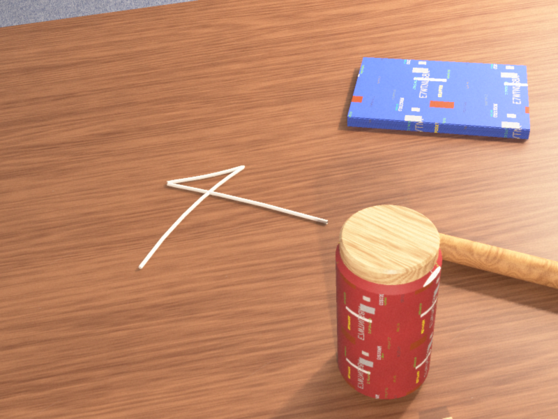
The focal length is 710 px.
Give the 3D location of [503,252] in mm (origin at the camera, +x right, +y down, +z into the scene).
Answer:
(212, 41, 671)

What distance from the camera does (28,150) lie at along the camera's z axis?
2.935ft

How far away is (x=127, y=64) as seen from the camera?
104.3 cm

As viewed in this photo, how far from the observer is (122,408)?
600 mm

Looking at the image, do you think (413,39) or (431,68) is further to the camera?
(413,39)

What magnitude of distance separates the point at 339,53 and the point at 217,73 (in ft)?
0.587

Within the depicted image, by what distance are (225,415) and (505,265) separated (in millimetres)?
293

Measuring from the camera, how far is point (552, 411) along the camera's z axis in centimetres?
57.0

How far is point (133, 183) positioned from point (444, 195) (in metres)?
0.356

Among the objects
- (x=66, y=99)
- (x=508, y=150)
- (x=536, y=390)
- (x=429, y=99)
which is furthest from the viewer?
(x=66, y=99)

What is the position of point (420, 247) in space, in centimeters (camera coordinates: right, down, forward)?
(10.0, 2.7, 50.4)

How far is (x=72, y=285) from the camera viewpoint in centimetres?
71.2

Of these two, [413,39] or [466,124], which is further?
[413,39]

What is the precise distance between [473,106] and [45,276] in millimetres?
539

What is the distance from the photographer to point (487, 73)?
93.2 centimetres

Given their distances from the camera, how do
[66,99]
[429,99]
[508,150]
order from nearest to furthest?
[508,150] < [429,99] < [66,99]

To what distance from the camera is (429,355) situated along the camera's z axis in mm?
576

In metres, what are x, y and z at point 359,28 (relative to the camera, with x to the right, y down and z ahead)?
(0.122, -0.275, 1.079)

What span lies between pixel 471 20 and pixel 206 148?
0.479 meters

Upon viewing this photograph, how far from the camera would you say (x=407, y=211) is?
533 millimetres

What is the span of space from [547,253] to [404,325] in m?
0.252

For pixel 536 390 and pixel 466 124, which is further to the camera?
pixel 466 124

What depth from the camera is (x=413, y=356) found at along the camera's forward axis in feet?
1.812
